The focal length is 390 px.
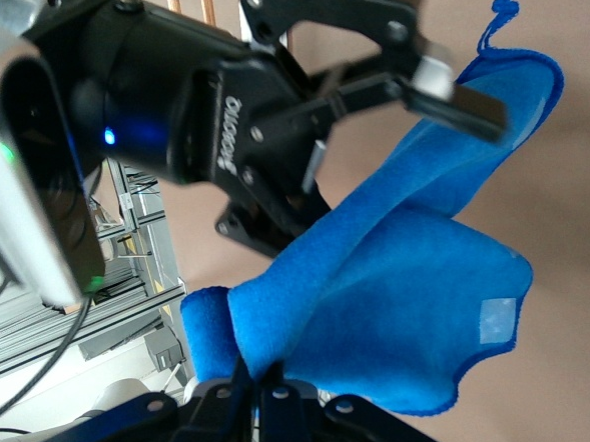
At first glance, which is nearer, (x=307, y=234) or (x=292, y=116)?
(x=307, y=234)

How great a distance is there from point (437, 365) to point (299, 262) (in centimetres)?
9.9

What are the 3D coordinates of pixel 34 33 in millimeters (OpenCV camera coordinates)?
(-93, -67, 136)

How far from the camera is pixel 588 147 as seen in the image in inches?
12.45

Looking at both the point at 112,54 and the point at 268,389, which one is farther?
the point at 112,54

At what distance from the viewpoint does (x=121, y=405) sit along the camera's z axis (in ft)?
0.355

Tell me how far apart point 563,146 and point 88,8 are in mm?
358

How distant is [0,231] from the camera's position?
126 mm

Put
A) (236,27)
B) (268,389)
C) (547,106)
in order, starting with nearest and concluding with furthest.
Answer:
(268,389), (547,106), (236,27)

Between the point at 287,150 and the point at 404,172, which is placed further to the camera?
the point at 287,150

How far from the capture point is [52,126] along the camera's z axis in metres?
0.124

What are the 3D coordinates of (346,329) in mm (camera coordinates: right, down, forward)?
(22, 47, 167)

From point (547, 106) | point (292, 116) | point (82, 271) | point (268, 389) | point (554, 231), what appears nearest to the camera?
point (268, 389)

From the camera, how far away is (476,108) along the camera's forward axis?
0.146 m

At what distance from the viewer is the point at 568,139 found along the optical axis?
0.326 m

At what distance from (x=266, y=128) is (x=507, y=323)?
0.154m

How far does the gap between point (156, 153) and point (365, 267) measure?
10.3 centimetres

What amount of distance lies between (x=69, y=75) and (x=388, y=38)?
0.416ft

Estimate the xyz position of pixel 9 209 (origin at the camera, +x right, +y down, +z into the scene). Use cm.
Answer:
(-9.0, -0.4, 12.0)

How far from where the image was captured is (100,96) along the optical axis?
0.160 metres

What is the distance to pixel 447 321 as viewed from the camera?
19.0cm

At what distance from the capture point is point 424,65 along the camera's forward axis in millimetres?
145

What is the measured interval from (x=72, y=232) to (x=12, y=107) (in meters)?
0.047
